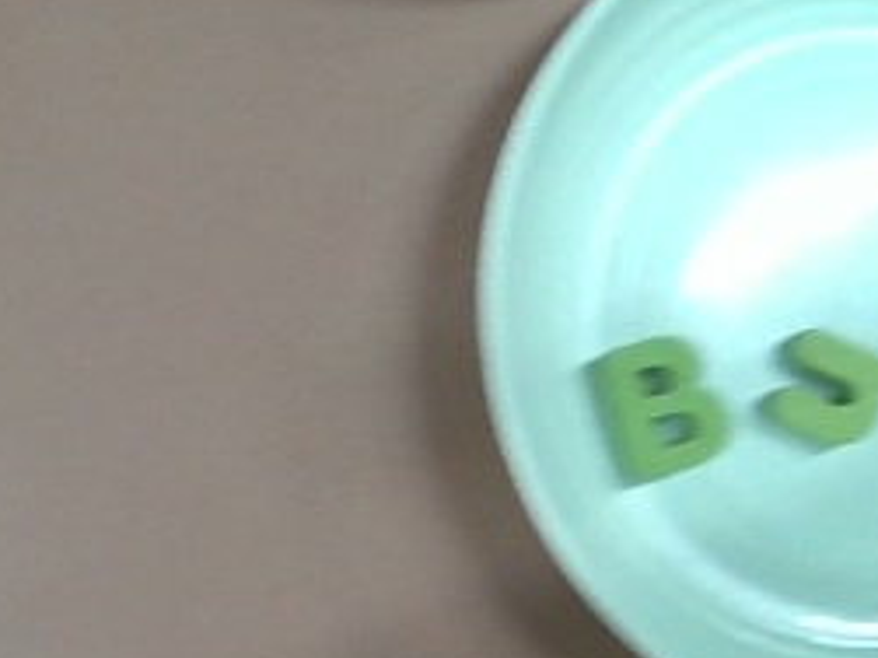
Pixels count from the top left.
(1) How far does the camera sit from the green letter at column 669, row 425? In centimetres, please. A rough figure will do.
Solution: about 31 cm
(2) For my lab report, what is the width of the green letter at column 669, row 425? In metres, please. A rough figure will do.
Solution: about 0.02 m
